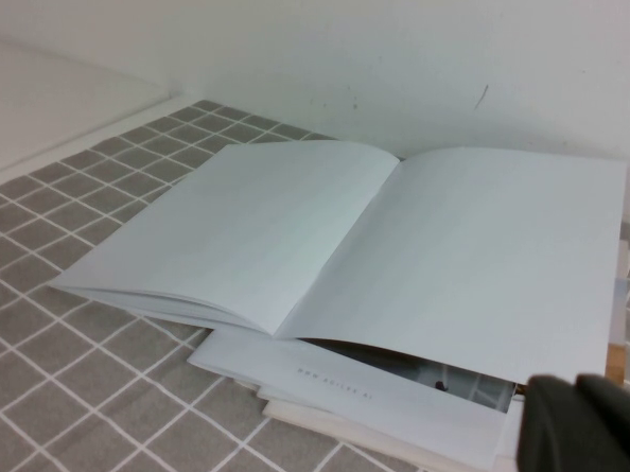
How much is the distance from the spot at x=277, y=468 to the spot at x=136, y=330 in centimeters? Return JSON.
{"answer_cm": 16.6}
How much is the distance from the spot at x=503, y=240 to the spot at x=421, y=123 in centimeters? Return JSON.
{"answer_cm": 23.7}
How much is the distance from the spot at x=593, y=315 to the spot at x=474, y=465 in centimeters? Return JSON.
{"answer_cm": 13.5}
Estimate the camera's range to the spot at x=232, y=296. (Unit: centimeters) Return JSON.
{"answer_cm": 47.0}
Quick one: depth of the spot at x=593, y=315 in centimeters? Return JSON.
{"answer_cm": 43.2}
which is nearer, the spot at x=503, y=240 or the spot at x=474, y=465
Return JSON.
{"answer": "spot at x=474, y=465"}
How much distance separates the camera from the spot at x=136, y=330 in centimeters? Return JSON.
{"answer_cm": 48.6}
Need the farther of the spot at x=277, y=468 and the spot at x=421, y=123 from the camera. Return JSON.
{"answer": "spot at x=421, y=123"}
